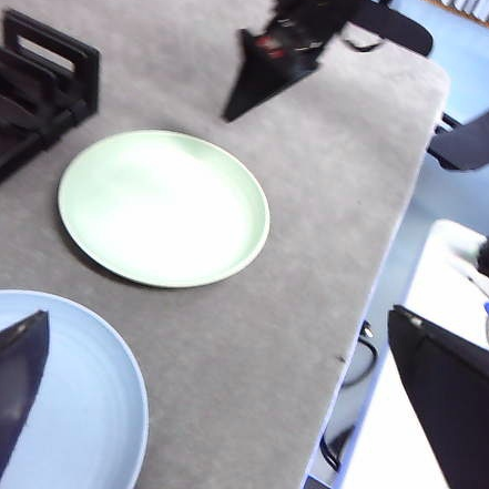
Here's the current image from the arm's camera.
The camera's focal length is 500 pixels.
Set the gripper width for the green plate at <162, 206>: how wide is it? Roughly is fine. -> It's about 21 centimetres across.
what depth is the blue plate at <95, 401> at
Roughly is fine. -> Around 37 centimetres.
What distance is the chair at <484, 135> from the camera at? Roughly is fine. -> Depth: 131 centimetres.
